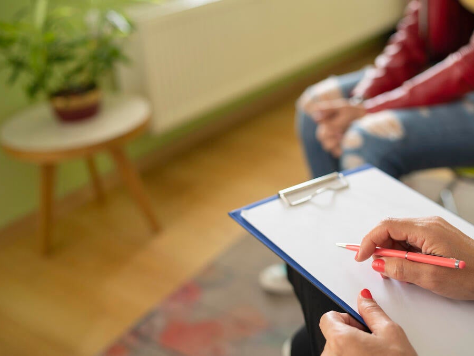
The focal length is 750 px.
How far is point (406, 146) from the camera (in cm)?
125.1
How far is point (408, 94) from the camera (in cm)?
132.3
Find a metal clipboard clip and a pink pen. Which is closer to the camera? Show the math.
Metal clipboard clip: at (313, 188), depth ≈ 92.1 cm
Pink pen: at (412, 256), depth ≈ 76.7 cm
Compare the depths: 76.7 < 92.1
Closer to the camera: pink pen
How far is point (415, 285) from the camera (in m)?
0.79
